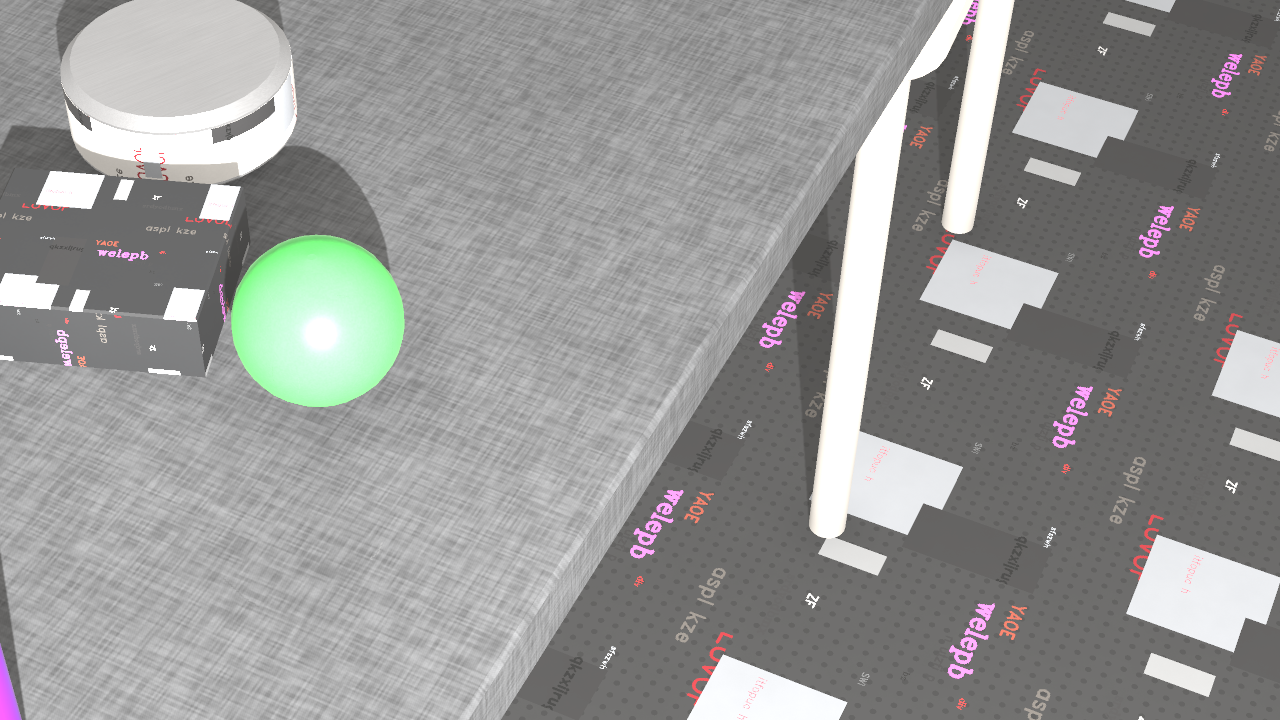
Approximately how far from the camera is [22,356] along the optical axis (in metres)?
0.74

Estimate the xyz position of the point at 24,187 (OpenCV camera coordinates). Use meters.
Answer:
(-0.216, -0.061, 0.768)

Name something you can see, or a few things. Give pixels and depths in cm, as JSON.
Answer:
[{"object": "box", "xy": [117, 270], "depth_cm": 73.9}, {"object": "can", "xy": [180, 90], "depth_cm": 79.8}]

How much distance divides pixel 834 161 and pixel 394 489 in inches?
9.48

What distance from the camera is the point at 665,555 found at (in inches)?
64.84

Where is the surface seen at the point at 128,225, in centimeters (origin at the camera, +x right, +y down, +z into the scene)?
(-17.7, -4.6, 75.5)

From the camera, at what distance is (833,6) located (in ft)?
2.98

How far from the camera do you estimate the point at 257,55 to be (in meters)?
0.81

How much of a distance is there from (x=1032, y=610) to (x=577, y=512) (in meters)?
0.98

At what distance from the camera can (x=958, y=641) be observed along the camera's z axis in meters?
1.60

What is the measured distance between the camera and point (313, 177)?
0.82m

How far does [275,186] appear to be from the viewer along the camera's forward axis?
815 millimetres

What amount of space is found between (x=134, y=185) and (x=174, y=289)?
0.06 metres

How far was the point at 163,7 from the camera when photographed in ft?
2.73

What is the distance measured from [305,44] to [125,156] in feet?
0.36

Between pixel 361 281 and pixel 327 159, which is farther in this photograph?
pixel 327 159

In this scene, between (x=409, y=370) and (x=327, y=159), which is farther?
(x=327, y=159)
